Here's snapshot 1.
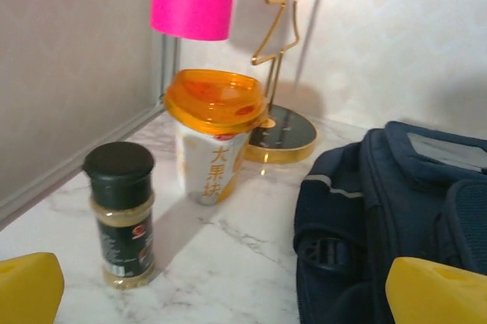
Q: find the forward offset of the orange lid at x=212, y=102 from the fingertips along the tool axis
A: 19.9 cm
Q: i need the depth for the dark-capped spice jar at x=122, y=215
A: 19.4 cm
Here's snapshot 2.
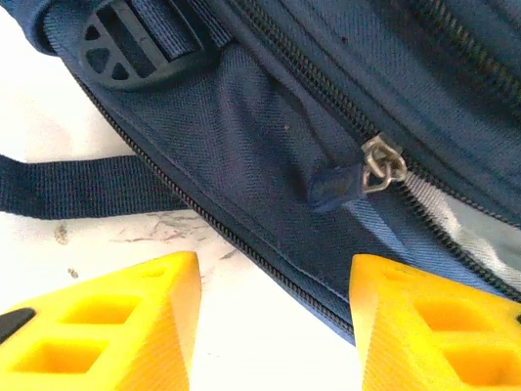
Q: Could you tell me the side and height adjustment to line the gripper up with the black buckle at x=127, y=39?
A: left 4.6 cm and up 4.6 cm
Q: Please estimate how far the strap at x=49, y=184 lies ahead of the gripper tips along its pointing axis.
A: 4.8 cm
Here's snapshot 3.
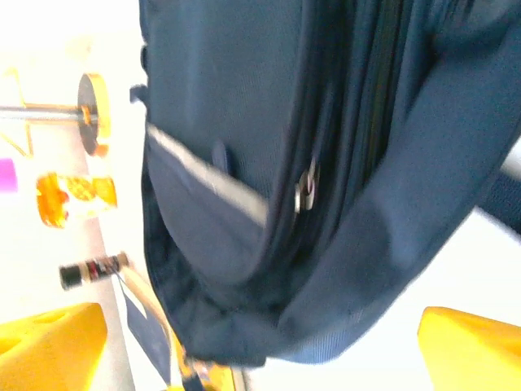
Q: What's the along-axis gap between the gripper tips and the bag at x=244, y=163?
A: 9.3 cm
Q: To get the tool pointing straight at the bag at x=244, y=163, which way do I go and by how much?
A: left 1.0 cm and up 1.7 cm
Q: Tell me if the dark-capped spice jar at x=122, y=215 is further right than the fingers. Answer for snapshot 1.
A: no
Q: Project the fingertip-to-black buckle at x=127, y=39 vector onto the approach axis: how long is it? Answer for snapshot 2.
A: 5.0 cm
